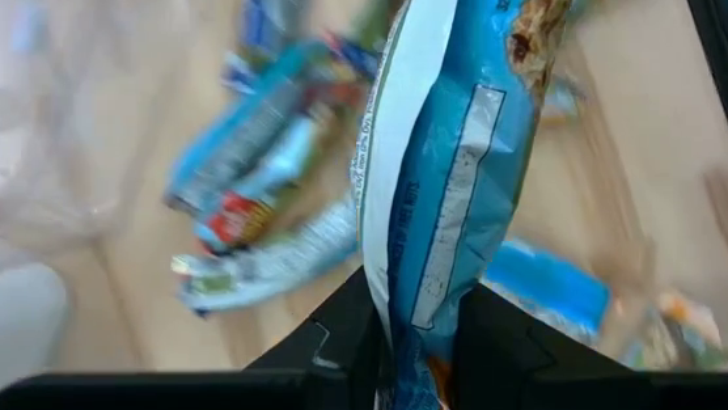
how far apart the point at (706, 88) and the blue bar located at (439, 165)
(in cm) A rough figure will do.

25 cm

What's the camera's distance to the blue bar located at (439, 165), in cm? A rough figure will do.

7 cm

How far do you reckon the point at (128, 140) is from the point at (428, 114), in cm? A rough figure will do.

25 cm

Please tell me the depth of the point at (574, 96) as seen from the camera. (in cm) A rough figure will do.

22 cm

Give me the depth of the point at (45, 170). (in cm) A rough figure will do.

26 cm

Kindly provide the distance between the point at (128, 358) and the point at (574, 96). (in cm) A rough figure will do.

30 cm

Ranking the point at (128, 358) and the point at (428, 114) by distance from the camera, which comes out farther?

The point at (128, 358)

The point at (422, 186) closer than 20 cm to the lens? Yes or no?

Yes

